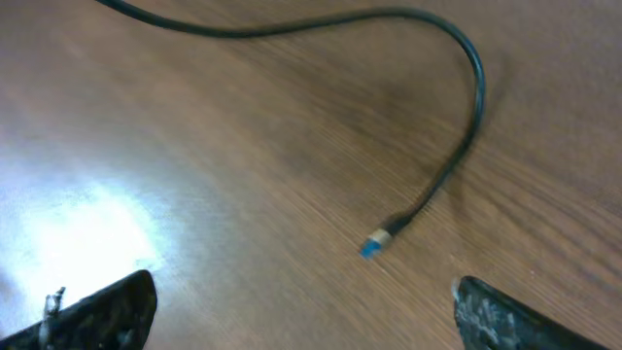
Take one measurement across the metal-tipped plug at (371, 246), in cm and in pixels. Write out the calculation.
Actual size ≈ 2.2 cm
Endpoints: (362, 256), (387, 232)
Size in pixels = √((387 − 362)² + (256 − 232)²) = 35 px
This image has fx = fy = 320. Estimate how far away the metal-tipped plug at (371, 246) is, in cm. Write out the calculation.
Depth = focal length × actual size / size in pixels = 320 × 2.2 / 35 = 20.1 cm
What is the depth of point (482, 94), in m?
0.218
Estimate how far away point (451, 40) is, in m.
0.239
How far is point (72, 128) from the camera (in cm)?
30.2
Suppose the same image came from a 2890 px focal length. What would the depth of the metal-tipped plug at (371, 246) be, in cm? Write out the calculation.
Depth = focal length × actual size / size in pixels = 2890 × 2.2 / 35 = 181.7 cm
